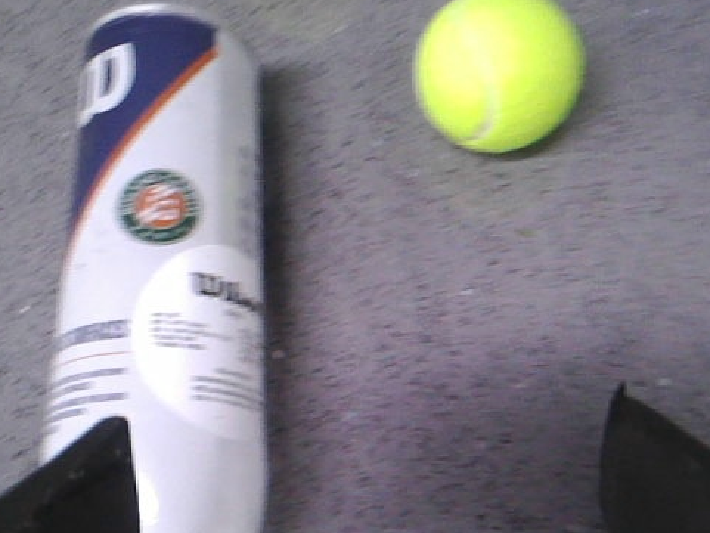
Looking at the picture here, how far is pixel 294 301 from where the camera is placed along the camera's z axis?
302mm

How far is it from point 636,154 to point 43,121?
0.918 feet

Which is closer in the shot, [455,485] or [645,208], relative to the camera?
[455,485]

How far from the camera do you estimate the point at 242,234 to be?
26.9 cm

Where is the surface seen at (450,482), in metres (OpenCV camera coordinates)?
(0.035, 0.078, 0.263)

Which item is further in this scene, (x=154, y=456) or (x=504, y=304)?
(x=504, y=304)

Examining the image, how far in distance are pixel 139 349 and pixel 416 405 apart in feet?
0.349

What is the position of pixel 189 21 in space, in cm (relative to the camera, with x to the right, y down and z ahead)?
(-6.4, -9.5, 28.3)

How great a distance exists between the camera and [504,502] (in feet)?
0.845

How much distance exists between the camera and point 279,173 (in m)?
0.328

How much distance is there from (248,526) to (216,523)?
0.015 meters

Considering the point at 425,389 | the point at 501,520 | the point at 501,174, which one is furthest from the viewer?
the point at 501,174

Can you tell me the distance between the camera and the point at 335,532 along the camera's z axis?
10.36 inches

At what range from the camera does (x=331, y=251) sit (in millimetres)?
308

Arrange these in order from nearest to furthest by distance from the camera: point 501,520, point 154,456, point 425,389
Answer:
point 154,456 → point 501,520 → point 425,389

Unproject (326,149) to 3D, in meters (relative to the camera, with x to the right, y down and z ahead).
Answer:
(-0.013, -0.053, 0.329)

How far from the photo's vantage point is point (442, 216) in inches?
12.06

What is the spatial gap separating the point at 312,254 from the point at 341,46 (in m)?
0.111

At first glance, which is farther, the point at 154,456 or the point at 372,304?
the point at 372,304

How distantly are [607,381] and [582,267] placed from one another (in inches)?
1.84

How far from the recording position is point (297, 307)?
30.0 centimetres

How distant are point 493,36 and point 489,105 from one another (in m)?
0.025

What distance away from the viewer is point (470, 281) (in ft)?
0.961
